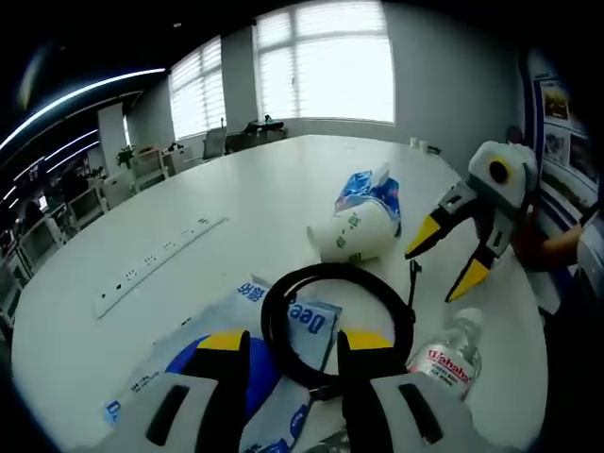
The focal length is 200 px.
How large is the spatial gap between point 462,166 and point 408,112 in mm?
793

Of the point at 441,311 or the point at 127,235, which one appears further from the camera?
the point at 127,235

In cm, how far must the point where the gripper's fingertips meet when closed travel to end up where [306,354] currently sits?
3.7

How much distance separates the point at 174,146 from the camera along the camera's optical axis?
2.508 meters

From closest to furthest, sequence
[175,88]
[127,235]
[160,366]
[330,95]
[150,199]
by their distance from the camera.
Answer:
1. [160,366]
2. [127,235]
3. [150,199]
4. [330,95]
5. [175,88]

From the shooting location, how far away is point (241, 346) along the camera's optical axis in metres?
0.084

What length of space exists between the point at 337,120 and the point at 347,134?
0.658 feet

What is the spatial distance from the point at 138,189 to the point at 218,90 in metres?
1.905

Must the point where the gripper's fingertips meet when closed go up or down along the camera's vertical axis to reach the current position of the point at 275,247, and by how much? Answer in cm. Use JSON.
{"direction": "up", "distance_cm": 3.9}

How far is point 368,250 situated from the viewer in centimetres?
20.9

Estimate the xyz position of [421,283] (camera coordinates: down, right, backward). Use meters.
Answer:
(0.052, 0.146, -0.200)

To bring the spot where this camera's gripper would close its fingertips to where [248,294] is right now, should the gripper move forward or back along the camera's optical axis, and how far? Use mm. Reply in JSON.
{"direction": "forward", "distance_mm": 54}

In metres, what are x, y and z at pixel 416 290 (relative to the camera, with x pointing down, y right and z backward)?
(0.058, 0.134, -0.193)

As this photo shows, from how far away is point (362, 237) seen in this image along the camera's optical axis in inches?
7.98

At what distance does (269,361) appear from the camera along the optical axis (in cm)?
12.4

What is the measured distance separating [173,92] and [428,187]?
180.89 inches

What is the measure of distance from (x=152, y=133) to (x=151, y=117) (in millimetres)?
418

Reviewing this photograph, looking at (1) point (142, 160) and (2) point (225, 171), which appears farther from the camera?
(1) point (142, 160)

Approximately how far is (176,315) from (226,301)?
0.227ft

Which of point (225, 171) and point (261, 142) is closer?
point (225, 171)

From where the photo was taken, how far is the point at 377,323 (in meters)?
0.166

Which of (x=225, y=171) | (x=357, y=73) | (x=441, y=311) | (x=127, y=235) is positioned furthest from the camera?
(x=357, y=73)

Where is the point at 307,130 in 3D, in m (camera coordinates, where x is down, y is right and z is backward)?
(-1.274, 0.110, -2.114)

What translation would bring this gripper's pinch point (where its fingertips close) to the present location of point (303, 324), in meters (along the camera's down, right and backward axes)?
(0.018, 0.007, -0.027)

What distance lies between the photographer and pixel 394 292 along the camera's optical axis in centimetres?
17.7

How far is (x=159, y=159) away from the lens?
2.023 meters

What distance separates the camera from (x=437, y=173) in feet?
2.048
